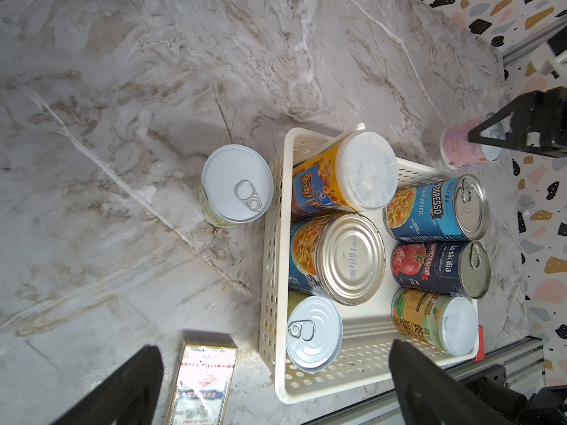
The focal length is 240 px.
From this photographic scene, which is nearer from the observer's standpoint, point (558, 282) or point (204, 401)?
point (204, 401)

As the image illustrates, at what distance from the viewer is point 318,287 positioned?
0.224 m

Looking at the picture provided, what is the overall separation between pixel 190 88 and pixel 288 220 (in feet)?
0.639

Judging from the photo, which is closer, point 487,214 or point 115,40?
point 115,40

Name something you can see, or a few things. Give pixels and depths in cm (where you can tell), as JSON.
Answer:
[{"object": "white perforated basket", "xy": [273, 258]}, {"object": "green-labelled can", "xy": [236, 184], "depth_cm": 23.8}]

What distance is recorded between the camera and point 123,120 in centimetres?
25.2

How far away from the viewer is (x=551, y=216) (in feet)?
2.083

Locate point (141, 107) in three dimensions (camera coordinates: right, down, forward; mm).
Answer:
(-156, -108, 262)

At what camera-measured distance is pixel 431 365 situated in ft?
0.254

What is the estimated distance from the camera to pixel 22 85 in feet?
0.714

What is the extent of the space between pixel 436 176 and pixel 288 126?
230mm

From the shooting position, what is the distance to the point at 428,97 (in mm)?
509

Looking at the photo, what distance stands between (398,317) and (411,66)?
44.8 cm

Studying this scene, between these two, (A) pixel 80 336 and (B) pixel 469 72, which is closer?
(A) pixel 80 336

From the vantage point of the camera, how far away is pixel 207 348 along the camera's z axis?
246 mm

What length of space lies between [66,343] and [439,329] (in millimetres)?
428

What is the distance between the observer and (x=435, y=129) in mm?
508

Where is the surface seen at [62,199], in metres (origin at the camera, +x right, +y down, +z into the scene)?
(-0.211, -0.012, 0.221)
